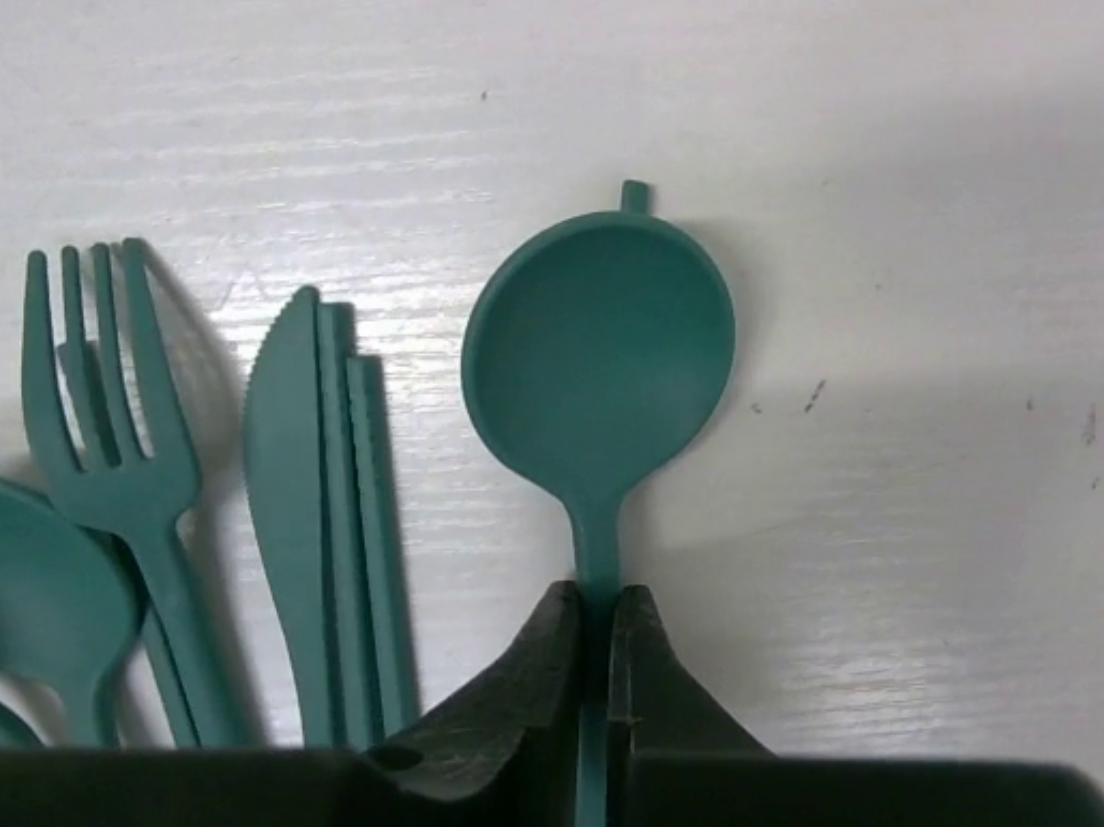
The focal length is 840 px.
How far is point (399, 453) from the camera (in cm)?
14.6
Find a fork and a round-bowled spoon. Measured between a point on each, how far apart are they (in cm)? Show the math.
Fork: pixel (131, 493), depth ~ 14.0 cm
Round-bowled spoon: pixel (599, 343), depth ~ 13.3 cm
Offset across the image ~ 8.2 cm
Depth offset = 14.0 - 13.3 = 0.7 cm
Total distance = sqrt(offset across the image**2 + depth offset**2) = sqrt(8.2**2 + 0.7**2) = 8.2 cm
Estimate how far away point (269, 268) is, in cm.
14.1
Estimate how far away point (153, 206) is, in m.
0.139
